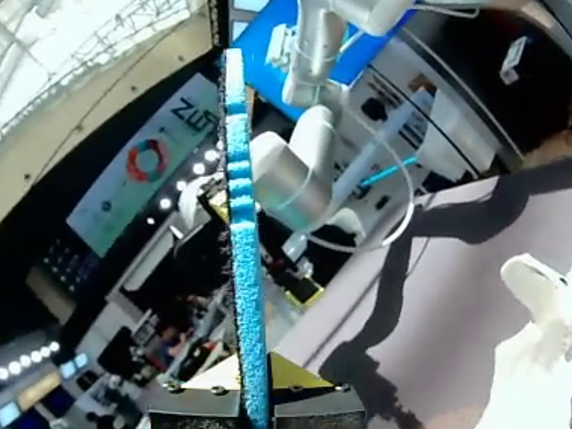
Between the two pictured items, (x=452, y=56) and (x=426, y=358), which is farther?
(x=452, y=56)

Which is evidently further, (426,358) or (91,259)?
(91,259)

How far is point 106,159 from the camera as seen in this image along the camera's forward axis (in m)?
5.385

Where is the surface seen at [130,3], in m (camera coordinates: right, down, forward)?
(-2.564, -3.680, 4.134)

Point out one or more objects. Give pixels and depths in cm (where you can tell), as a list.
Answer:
- shoe (553,360)
- insole (240,240): 8.6 cm

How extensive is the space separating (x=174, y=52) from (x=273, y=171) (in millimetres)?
6060

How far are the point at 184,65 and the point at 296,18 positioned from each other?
4.741 m

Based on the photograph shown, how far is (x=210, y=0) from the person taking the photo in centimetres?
473.1

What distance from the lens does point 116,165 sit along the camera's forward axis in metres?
5.510

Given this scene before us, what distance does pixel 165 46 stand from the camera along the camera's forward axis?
5.155 m

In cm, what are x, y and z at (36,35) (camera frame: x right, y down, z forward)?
(-389.0, -298.0, 334.2)

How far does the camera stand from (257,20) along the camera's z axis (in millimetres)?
1537

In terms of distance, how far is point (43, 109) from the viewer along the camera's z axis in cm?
425.6

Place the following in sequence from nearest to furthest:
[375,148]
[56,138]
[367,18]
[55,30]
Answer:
[367,18], [375,148], [55,30], [56,138]

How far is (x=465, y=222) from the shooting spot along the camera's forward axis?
0.590m

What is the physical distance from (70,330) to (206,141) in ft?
15.271

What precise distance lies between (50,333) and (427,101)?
23.259ft

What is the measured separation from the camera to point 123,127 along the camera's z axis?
5473 millimetres
